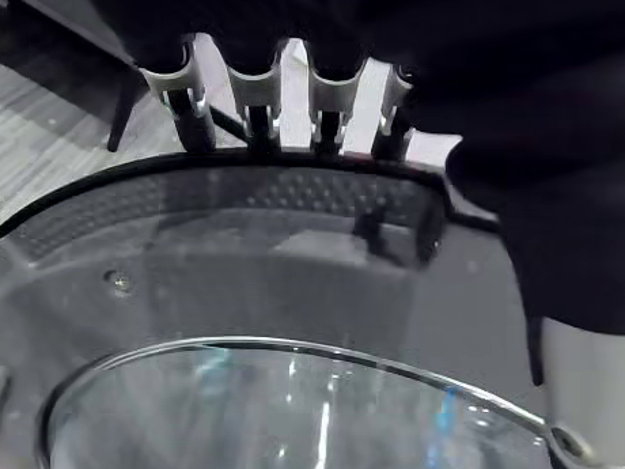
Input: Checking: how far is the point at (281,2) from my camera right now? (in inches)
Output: I'd say 2.5 inches.
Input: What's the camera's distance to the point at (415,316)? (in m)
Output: Depth: 0.144 meters.
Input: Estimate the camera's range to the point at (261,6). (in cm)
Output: That's 6.5 centimeters.
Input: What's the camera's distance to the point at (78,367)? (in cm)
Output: Roughly 21.8 centimeters from the viewpoint.
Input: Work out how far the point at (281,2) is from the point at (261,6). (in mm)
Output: The distance is about 4 millimeters.
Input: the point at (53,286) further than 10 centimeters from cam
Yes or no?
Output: yes
